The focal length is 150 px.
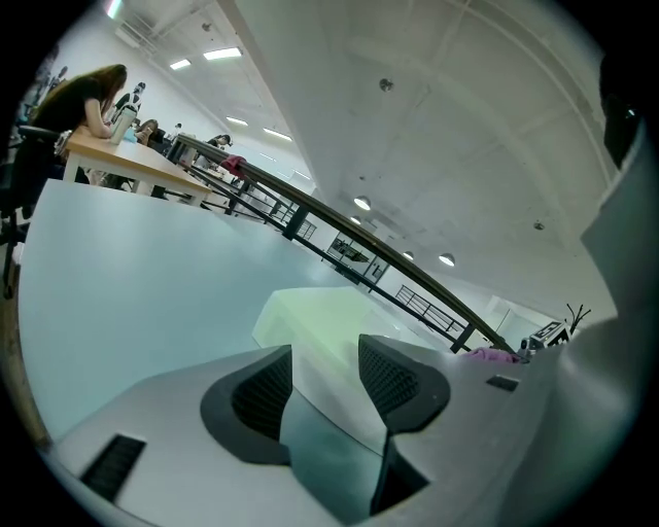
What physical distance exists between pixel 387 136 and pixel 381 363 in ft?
13.13

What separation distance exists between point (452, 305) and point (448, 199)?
3.73 meters

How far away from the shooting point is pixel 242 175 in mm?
883

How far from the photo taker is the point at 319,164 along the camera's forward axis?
3.73m

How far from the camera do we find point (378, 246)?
2.689 ft

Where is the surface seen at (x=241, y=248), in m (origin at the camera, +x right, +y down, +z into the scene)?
(-0.195, -0.035, 0.321)

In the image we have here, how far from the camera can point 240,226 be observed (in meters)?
0.46

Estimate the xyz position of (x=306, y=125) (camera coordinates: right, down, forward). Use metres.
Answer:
(-0.413, -2.572, 2.301)

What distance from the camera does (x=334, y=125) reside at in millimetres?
2594

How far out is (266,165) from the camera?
513.6 centimetres

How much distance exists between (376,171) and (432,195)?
5.463ft

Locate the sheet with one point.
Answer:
[319,319]

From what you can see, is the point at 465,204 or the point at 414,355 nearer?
the point at 414,355

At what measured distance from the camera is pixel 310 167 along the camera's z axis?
3751 mm

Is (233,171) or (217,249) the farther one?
(233,171)

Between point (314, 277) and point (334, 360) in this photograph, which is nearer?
point (334, 360)

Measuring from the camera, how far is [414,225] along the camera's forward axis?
518.6 cm

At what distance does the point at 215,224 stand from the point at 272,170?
6249 mm
